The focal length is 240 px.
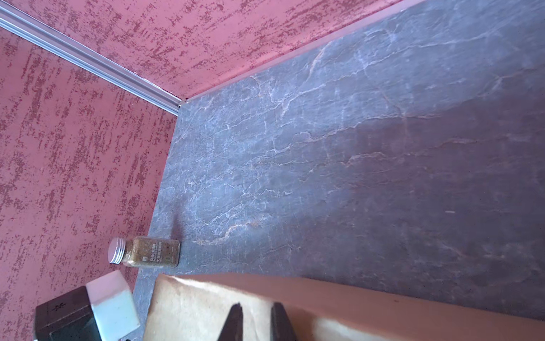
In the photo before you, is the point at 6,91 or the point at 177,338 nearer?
the point at 177,338

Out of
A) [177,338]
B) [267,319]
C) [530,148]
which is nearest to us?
[267,319]

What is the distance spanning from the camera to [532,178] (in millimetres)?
189

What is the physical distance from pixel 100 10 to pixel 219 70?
0.226 m

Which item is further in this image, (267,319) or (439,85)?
(439,85)

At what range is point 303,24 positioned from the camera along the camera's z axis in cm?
37.6

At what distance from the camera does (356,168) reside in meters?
0.276

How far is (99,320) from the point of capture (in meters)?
0.123

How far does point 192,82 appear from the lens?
1.925ft

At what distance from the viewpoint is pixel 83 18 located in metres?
0.432

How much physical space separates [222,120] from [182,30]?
0.160 metres

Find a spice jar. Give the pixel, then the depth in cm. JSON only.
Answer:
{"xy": [146, 253], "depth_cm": 40.9}

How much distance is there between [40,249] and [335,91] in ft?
2.096

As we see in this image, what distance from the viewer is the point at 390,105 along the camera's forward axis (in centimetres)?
27.2

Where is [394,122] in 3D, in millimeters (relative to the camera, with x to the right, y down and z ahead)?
(125, -46, 264)

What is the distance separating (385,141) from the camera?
0.870 ft

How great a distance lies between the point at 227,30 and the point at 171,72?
22.9cm

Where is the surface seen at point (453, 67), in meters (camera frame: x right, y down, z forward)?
(0.167, -0.089, 0.243)
